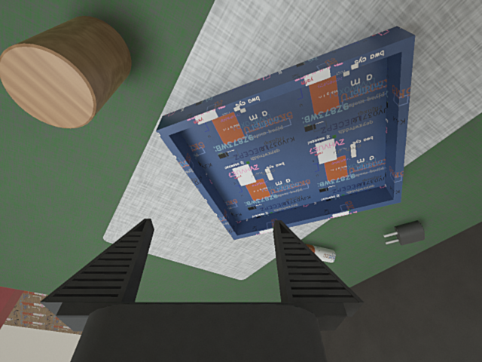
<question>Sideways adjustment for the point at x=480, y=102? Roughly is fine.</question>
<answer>right 22 cm</answer>
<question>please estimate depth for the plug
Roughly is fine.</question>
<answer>32 cm</answer>
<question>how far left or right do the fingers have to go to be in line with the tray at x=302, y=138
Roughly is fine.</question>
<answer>right 7 cm</answer>
